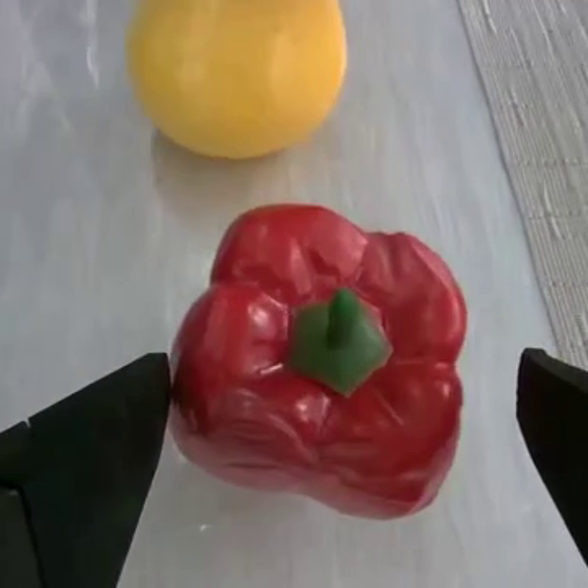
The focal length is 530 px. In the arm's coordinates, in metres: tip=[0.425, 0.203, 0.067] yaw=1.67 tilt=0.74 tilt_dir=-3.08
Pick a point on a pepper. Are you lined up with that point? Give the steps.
Pepper: at (319, 392)
Going straight down, the gripper lands at: (355, 379)
Offset right in the picture ~ -0.007 m
Offset up in the picture ~ -0.003 m
Picture right, in the arm's axes = (cos(yaw), sin(yaw)) = (cos(1.67), sin(1.67)) = (-0.099, 0.995)
Picture up, in the arm's axes = (-sin(yaw), cos(yaw)) = (-0.995, -0.099)
Move = offset right * picture right + offset up * picture up = -0.007 * (-0.099, 0.995) + (-0.003) * (-0.995, -0.099) = (0.004, -0.007) m
New position = tip + move = (0.425, 0.203) + (0.004, -0.007) = (0.429, 0.196) m
Distance to move = sqrt(0.004**2 + (-0.007)**2) = 0.008 m
Lined up (within 0.02 m)? 0.008 < 0.02, so yes
